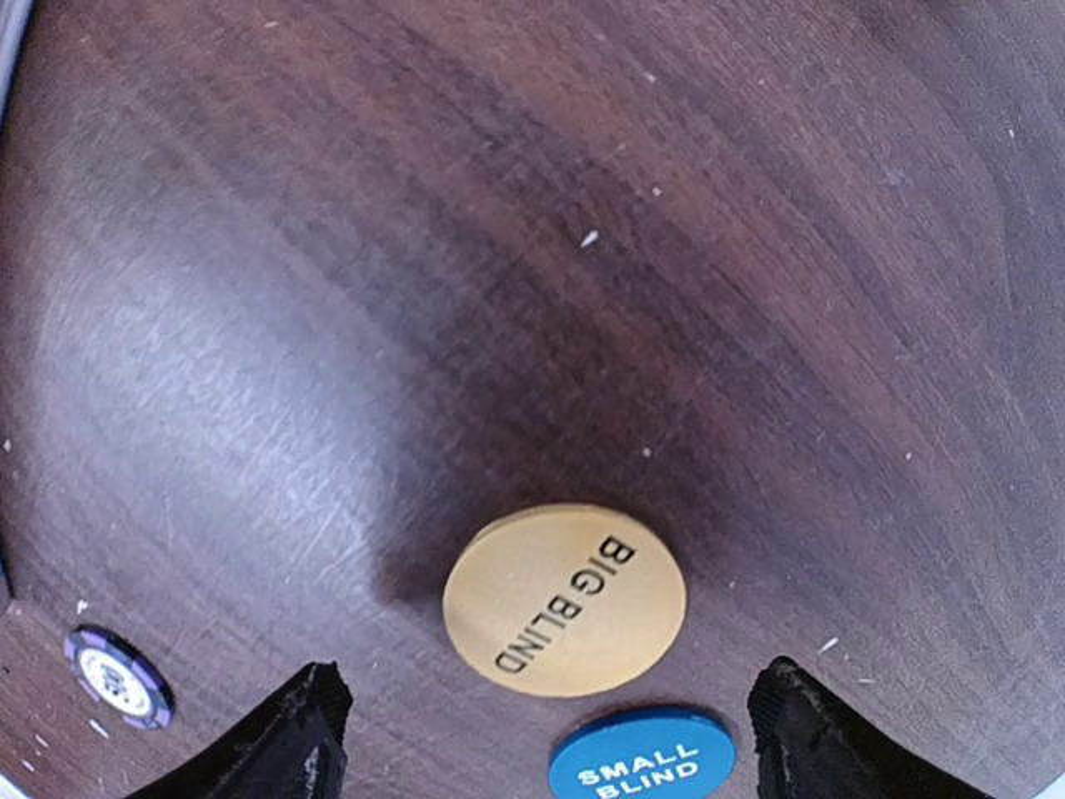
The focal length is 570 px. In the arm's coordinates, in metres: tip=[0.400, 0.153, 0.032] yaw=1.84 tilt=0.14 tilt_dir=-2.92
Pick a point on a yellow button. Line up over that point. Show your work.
Yellow button: pixel (563, 598)
Spot straight below the gripper: (548, 646)
Error right in the picture ≈ 0.002 m
Error up in the picture ≈ 0.013 m
Picture right, in the arm's axes = (cos(yaw), sin(yaw)) = (cos(1.84), sin(1.84)) = (-0.266, 0.964)
Picture up, in the arm's axes = (-sin(yaw), cos(yaw)) = (-0.964, -0.266)
Move = error right × picture right + error up × picture up = 0.002 × (-0.266, 0.964) + 0.013 × (-0.964, -0.266) = (-0.013, -0.002) m
New position = tip + move = (0.400, 0.153) + (-0.013, -0.002) = (0.387, 0.151) m
Length of the move = √((-0.013)² + (-0.002)²) = 0.013 m
Lined up to begin with (within 0.02 m)? 0.013 < 0.02, so yes
